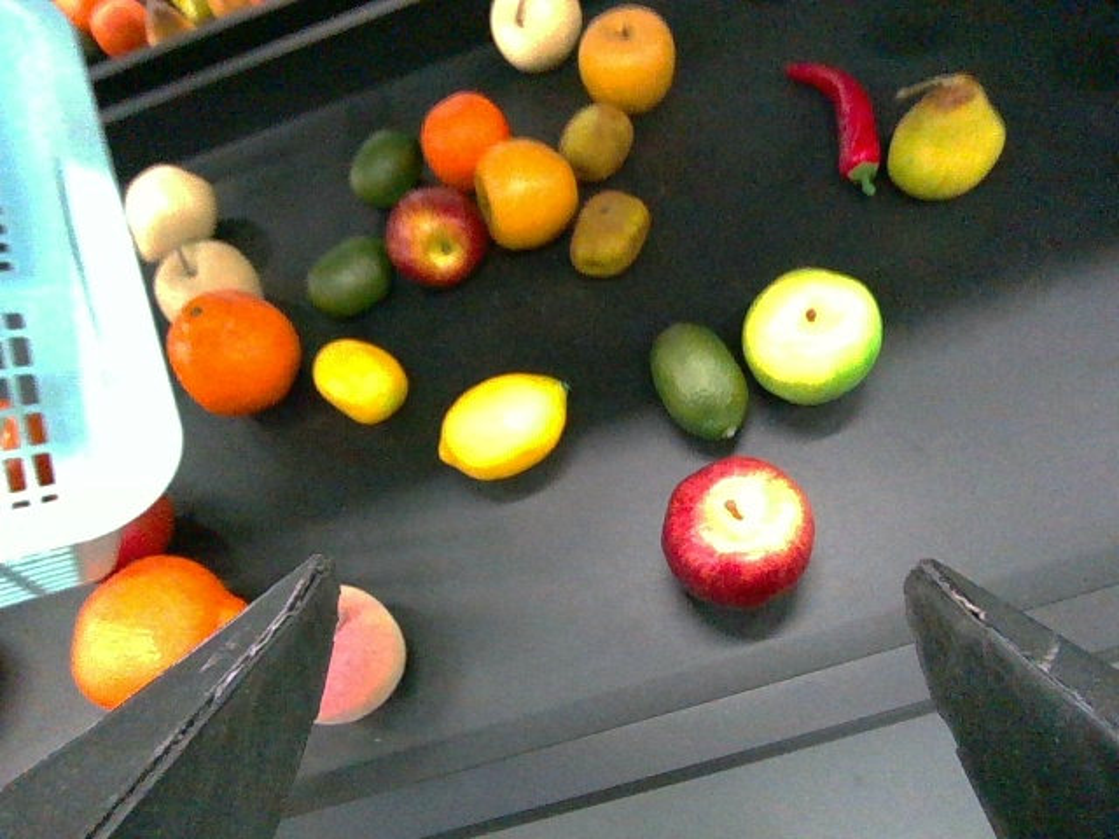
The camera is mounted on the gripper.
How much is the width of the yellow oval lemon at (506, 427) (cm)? 8.2
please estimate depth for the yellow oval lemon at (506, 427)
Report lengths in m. 0.449
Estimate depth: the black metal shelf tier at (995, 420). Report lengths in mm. 432
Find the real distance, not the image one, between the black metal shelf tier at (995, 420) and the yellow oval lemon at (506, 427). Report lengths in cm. 30.8
